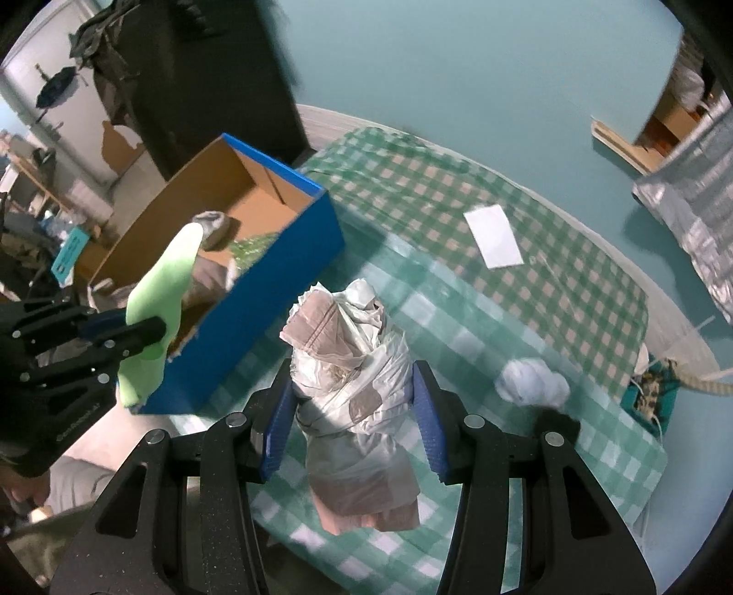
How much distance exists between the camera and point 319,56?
0.653m

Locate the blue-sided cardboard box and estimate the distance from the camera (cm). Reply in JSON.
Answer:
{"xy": [256, 292], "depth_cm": 26.2}

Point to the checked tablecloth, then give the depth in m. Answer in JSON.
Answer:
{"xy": [572, 283], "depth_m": 0.603}

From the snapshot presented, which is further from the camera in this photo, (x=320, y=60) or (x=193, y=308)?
(x=320, y=60)

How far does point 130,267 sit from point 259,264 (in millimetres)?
264

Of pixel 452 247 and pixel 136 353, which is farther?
pixel 452 247

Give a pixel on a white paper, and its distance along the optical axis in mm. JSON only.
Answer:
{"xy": [494, 235], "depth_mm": 666}

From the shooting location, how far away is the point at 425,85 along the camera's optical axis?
1.894ft

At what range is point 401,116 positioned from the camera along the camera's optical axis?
73.5cm

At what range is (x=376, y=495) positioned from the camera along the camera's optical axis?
96 mm

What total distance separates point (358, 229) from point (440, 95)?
54.1 cm

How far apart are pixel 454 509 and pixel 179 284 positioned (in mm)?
333

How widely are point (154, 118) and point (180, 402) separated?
0.820 metres

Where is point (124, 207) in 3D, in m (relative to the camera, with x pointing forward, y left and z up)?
(1.585, 1.799, 0.698)

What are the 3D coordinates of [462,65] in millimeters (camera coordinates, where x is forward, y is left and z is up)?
(458, -250, 539)

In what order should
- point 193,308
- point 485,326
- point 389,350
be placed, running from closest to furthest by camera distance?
point 389,350
point 485,326
point 193,308

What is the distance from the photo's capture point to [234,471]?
0.183 feet

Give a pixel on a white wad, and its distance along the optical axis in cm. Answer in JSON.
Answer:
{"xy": [534, 382], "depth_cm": 22.2}

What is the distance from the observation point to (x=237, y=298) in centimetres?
24.3

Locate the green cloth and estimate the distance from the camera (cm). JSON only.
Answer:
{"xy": [160, 292], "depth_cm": 15.0}

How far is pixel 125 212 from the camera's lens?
1556 millimetres

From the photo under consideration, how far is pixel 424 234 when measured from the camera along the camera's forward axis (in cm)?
72.4
